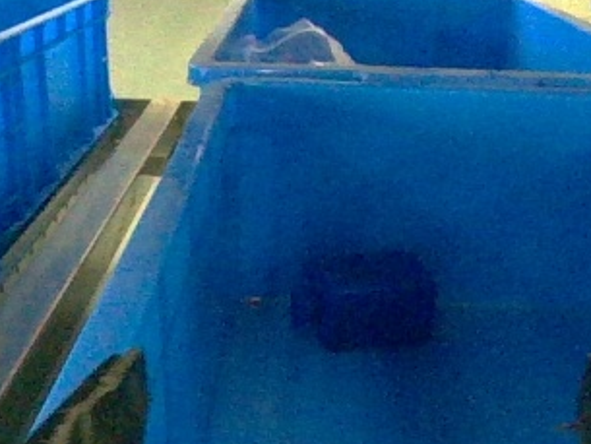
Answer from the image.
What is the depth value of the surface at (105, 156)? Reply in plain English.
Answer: Its depth is about 84.0 cm.
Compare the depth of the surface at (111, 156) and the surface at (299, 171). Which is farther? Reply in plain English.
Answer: Looks like the surface at (111, 156).
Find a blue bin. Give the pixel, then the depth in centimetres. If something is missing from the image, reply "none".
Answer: (239, 99), 49.4 cm
